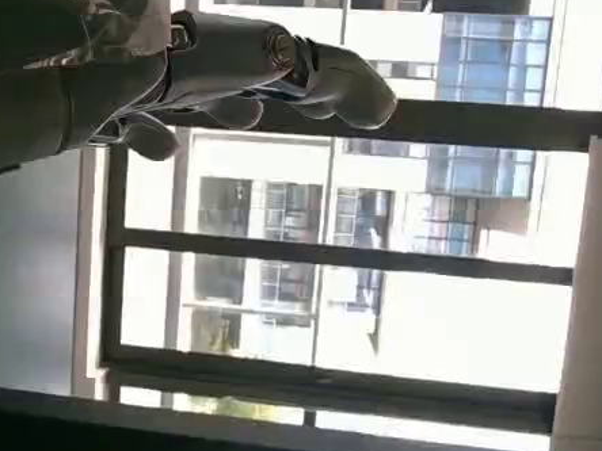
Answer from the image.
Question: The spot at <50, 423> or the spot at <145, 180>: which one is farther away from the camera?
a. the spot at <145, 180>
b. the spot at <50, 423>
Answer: a

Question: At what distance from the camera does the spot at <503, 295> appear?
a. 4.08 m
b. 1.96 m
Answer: b

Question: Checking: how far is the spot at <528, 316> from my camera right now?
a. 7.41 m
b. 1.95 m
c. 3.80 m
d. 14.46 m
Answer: b

